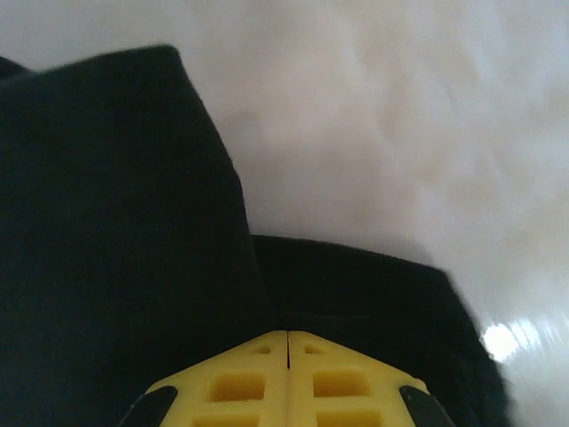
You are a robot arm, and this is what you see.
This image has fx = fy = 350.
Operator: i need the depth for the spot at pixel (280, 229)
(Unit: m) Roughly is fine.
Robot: 0.10 m
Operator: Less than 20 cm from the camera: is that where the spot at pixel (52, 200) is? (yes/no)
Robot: yes
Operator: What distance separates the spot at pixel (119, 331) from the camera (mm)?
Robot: 98 mm
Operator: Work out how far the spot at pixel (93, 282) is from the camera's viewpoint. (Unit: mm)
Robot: 99 mm
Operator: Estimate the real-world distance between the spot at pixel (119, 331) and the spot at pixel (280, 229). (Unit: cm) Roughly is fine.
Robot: 5 cm
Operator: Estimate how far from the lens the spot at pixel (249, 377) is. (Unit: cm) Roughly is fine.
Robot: 7 cm
